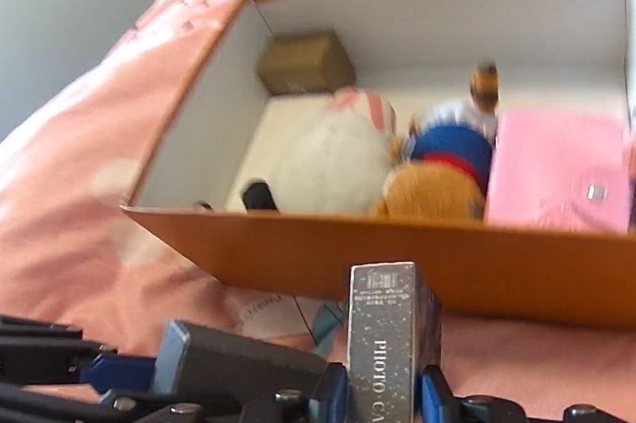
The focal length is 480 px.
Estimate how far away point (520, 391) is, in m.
0.237
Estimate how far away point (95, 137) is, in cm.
33.3
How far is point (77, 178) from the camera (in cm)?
31.2
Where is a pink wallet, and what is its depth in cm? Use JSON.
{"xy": [560, 169], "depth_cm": 24.4}
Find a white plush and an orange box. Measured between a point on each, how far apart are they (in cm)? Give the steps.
White plush: pixel (335, 169), depth ≈ 27.8 cm
Orange box: pixel (564, 23), depth ≈ 30.3 cm
Gap across the image ≈ 20.3 cm
Depth gap = 30.3 - 27.8 = 2.5 cm
Straight-line distance = √(gap across the image² + depth gap²) = √(20.3² + 2.5²) = 20.5 cm
